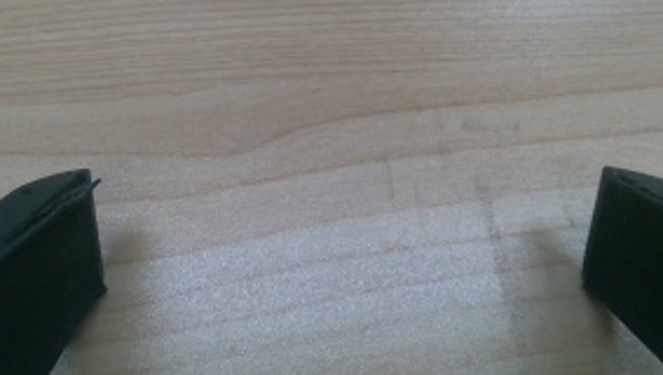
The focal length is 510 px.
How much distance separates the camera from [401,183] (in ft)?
0.364

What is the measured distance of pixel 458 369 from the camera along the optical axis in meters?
0.097

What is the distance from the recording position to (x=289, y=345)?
96mm

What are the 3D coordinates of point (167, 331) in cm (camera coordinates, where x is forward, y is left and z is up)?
(9.5, 3.1, -2.7)

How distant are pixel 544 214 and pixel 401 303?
37 mm

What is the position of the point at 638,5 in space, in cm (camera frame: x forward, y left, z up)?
(13.5, -7.9, 4.7)

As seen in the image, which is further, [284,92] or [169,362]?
[284,92]

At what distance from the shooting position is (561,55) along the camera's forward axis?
12.8 centimetres

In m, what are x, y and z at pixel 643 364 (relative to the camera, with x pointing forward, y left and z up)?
(0.100, -0.057, -0.032)

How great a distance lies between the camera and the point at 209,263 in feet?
0.331

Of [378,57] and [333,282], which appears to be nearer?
[333,282]

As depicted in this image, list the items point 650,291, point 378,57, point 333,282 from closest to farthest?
point 650,291 → point 333,282 → point 378,57

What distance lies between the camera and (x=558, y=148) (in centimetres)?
11.7

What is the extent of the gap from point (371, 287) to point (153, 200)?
4.9cm

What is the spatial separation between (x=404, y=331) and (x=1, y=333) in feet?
0.221

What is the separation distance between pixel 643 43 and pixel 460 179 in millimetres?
63

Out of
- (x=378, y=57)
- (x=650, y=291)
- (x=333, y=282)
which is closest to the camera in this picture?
(x=650, y=291)

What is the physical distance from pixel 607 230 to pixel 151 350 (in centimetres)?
8.1

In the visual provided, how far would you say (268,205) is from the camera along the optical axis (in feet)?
0.350

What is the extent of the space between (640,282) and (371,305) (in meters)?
0.044

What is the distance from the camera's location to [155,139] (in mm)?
111

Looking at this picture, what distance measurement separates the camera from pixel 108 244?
101mm

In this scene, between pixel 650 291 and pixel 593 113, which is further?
pixel 593 113
